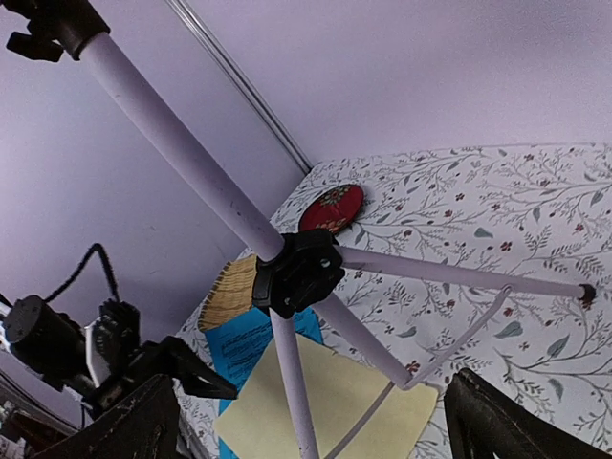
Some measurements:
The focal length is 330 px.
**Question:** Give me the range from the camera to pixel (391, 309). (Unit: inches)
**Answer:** 16.9 inches

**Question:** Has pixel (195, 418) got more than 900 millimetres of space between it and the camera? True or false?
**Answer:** False

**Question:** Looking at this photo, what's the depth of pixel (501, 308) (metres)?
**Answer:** 0.328 metres

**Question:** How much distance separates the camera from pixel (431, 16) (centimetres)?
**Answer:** 41.2 centimetres

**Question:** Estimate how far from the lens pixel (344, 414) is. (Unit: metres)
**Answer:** 0.349 metres

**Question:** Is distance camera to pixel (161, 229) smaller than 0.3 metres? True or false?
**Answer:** False

